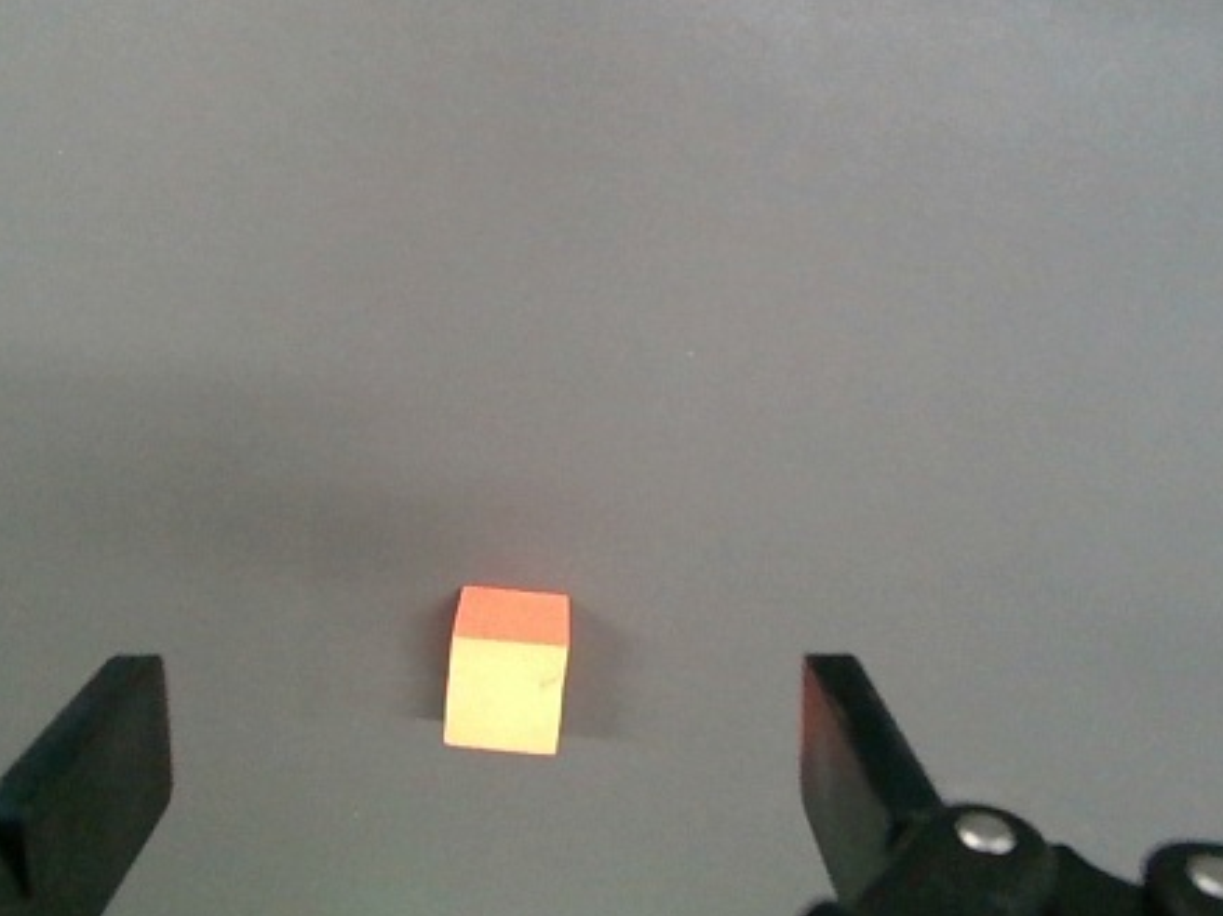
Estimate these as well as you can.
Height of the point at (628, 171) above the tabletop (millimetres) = 0
